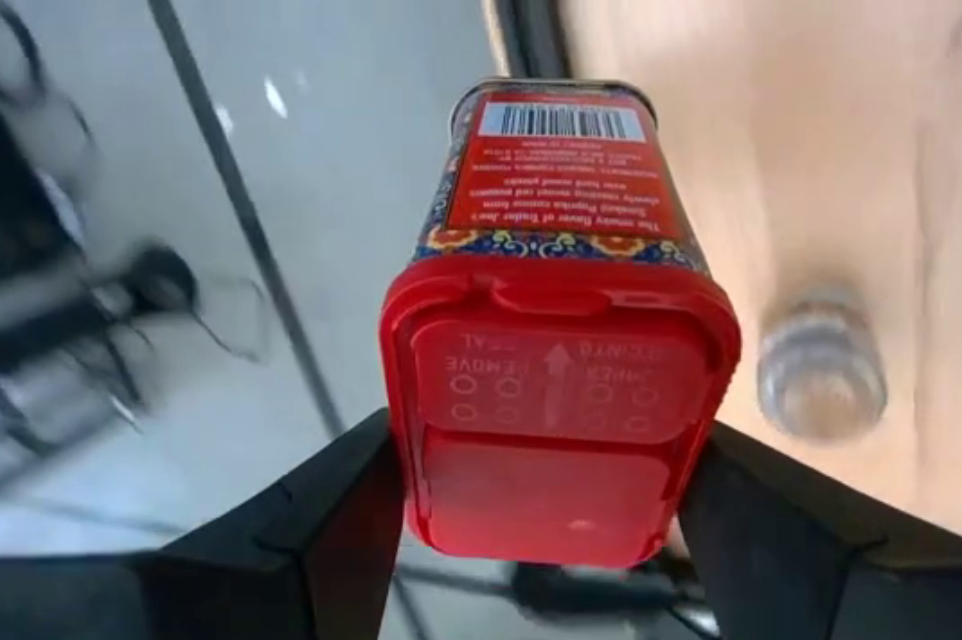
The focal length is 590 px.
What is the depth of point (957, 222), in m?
0.200
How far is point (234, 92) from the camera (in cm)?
119.8
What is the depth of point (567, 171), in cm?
8.9
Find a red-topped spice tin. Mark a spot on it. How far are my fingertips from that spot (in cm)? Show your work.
Where the fingertips would meet: at (547, 430), depth ~ 11.0 cm
Red-topped spice tin: at (554, 360), depth ~ 7.0 cm
Ahead = object depth - fingertip depth = 7.0 - 11.0 = -4.0 cm
Right of the fingertips ~ -0.3 cm
Down from the fingertips ~ -1.5 cm
Distance = sqrt(ahead**2 + right**2 + down**2) = sqrt((-4.0)**2 + (-0.3)**2 + (-1.5)**2) = 4.3 cm
